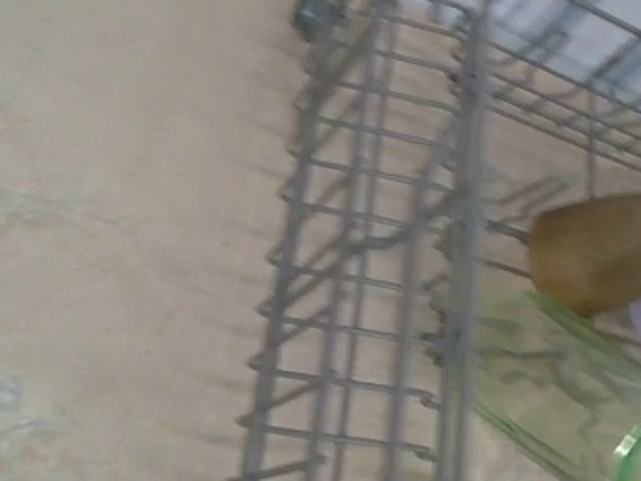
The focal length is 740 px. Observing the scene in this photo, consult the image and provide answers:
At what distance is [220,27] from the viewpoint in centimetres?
49.0

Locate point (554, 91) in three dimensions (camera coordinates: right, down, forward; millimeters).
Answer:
(194, -123, 594)

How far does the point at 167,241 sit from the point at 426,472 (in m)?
0.200

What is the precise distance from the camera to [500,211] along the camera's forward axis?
1.713 feet

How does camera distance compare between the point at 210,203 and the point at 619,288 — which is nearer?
the point at 619,288

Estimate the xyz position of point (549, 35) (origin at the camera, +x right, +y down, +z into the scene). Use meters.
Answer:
(0.197, -0.177, 0.618)

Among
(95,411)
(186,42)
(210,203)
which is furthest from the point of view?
(186,42)

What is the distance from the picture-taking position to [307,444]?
409 millimetres

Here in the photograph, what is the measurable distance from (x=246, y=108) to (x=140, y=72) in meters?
0.065

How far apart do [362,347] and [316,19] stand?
0.691 feet

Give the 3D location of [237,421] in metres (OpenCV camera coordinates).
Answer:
(-0.043, 0.097, 0.402)

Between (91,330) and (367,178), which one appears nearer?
(91,330)

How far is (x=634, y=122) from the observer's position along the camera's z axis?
0.620m

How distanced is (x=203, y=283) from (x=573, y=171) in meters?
0.311

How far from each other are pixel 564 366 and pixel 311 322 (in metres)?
0.140

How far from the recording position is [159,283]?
41.5cm

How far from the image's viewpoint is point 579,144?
575 mm

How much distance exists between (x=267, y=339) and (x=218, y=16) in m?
0.215

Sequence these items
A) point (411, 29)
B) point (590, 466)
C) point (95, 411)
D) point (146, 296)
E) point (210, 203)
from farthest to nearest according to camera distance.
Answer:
point (411, 29)
point (210, 203)
point (146, 296)
point (95, 411)
point (590, 466)

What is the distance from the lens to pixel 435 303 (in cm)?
45.6

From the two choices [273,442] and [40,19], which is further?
[40,19]

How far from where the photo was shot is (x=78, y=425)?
14.74 inches

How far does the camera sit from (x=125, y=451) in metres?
0.377
